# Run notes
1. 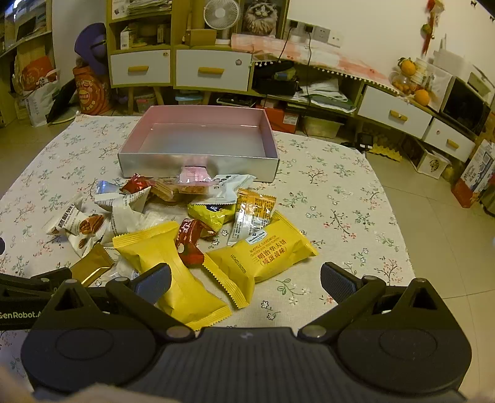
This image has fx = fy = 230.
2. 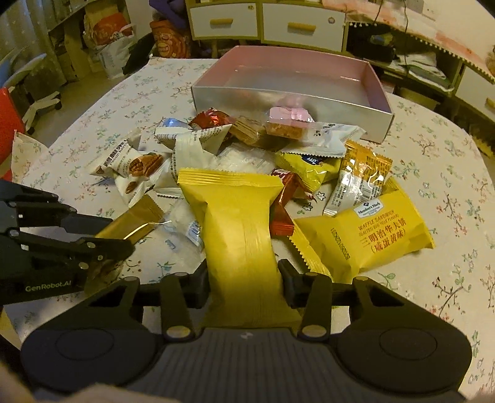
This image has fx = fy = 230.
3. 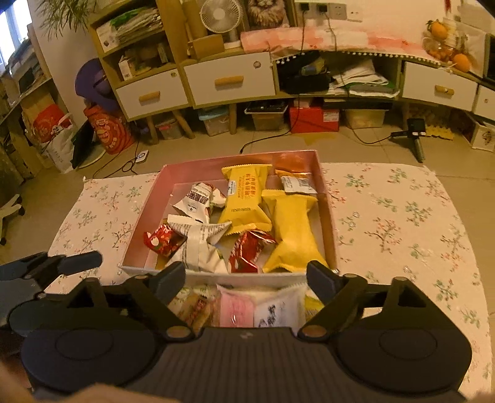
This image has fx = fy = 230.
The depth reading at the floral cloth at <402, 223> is 269 millimeters.
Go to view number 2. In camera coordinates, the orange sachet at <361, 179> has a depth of 186 millimeters.
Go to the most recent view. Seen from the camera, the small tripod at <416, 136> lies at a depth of 737 millimeters.
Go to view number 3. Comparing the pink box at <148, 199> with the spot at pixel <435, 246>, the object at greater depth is the pink box at <148, 199>.
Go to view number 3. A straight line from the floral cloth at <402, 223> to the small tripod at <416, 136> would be 761 millimeters long.
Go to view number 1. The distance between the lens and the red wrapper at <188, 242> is 237 millimeters.
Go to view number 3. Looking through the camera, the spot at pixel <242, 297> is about 227 millimeters away.
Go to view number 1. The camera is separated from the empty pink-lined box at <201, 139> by 438 millimeters.
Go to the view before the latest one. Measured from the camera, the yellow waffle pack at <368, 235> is 140 millimeters away.
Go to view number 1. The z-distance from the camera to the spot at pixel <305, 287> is 253 millimeters.
